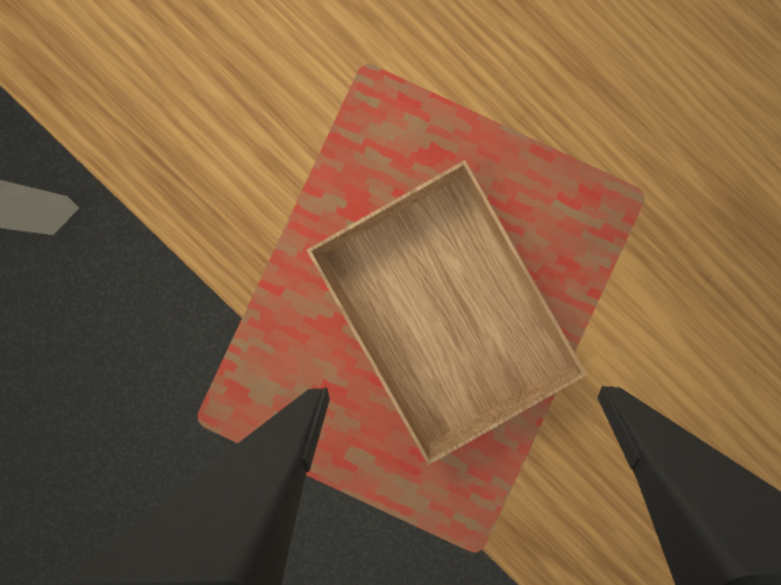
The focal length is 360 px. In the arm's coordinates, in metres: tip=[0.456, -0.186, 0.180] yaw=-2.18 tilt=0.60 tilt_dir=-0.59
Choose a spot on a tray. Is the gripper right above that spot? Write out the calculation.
Tray: at (446, 312)
Spot straight below the gripper: (444, 316)
Error right in the image: about 0.003 m
Error up in the image: about 0.005 m
Image right, in the arm's axes = (cos(yaw), sin(yaw)) = (cos(-2.18), sin(-2.18)) = (-0.572, -0.820)
Image up, in the arm's axes = (-sin(yaw), cos(yaw)) = (0.820, -0.572)
Move = error right * image right + error up * image up = 0.003 * (-0.572, -0.820) + 0.005 * (0.820, -0.572) = (0.002, -0.005) m
New position = tip + move = (0.456, -0.186) + (0.002, -0.005) = (0.458, -0.191) m
Length of the move = sqrt(0.002^2 + (-0.005)^2) = 0.005 m
Lined up (within 0.02 m)? 0.005 < 0.02, so yes
